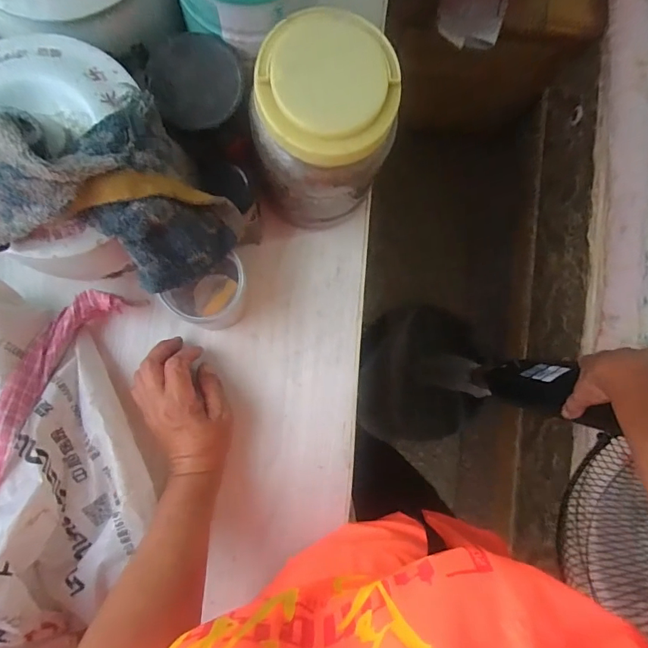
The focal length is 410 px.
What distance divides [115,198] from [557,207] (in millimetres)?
975

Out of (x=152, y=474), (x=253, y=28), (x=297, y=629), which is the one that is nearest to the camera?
(x=297, y=629)

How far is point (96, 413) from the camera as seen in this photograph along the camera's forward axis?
398 mm

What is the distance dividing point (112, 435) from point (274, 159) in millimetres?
305

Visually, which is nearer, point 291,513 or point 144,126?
point 144,126

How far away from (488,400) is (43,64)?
1.12 meters

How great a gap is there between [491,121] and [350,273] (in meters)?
0.87

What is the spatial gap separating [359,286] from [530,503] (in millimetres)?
752

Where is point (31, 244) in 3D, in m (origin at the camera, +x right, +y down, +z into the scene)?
(-0.231, -0.061, 0.327)

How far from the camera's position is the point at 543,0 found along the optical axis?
944 millimetres

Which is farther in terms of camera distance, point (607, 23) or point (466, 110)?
point (466, 110)

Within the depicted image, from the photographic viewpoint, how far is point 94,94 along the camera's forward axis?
33.7 cm

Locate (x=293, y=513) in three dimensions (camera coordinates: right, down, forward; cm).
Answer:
(-3.6, 22.1, 45.4)

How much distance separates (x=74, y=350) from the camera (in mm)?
425

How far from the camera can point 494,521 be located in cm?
109.2

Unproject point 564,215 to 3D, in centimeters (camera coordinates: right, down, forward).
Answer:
(53.4, -23.5, 95.3)

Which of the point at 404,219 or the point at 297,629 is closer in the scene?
the point at 297,629

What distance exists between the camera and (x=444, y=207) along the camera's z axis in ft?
4.11

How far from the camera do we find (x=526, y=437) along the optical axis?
941 mm

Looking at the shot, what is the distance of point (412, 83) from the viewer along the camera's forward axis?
1.16 metres

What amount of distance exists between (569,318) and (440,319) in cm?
34.1

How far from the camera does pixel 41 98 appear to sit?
33.5cm

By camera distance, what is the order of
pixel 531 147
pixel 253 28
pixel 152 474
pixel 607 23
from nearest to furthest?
pixel 253 28 < pixel 152 474 < pixel 607 23 < pixel 531 147
